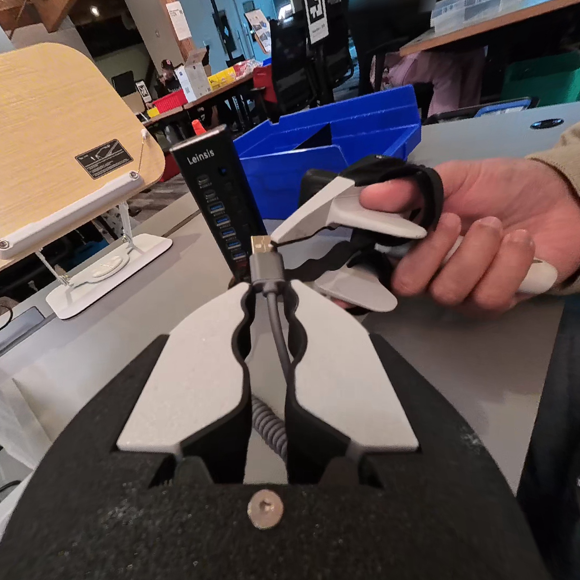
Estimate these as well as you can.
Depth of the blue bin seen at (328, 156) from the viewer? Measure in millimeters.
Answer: 342 millimeters.
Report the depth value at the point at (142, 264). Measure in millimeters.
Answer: 492 millimeters.
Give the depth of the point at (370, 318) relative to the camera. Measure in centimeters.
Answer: 26.2 centimeters.
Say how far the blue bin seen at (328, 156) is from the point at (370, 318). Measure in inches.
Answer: 7.7 inches.
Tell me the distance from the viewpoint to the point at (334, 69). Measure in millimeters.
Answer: 3296 millimeters.
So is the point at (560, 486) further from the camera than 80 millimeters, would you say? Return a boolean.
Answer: True
